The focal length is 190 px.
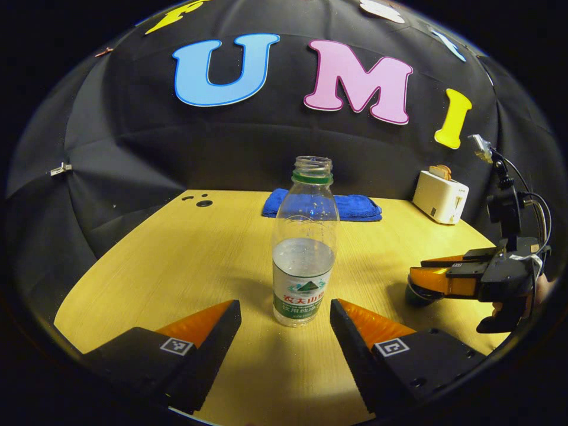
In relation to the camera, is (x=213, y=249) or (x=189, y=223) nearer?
(x=213, y=249)

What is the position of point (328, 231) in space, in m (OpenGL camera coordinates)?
(0.034, -0.016, -0.143)

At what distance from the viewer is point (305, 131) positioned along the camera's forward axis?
0.51 m

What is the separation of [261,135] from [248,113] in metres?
0.09

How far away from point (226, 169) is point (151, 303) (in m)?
0.50

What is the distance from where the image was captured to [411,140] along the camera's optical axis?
19.90 inches

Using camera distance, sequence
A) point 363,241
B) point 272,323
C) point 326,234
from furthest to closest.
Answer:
point 363,241 > point 272,323 > point 326,234

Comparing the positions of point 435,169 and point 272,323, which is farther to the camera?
point 435,169

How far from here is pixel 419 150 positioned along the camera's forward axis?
1.730ft

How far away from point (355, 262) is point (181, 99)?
67.0 centimetres

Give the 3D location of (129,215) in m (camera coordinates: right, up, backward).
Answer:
(-0.598, -0.005, -0.560)

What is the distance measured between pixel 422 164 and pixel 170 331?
0.82 meters

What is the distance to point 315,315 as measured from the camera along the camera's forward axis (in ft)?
0.69

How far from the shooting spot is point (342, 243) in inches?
15.67

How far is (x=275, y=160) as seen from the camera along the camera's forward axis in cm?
57.3

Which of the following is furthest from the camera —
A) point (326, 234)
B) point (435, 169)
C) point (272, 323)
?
point (435, 169)

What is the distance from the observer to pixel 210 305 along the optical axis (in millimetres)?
231

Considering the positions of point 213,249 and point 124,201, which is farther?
point 124,201

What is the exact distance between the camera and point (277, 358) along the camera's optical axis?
0.525 ft

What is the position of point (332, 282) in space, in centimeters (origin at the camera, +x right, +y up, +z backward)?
(8.0, -12.9, -28.8)

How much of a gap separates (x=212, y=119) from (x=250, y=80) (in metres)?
0.17

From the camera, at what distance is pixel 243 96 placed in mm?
432

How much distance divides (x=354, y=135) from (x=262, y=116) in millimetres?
278
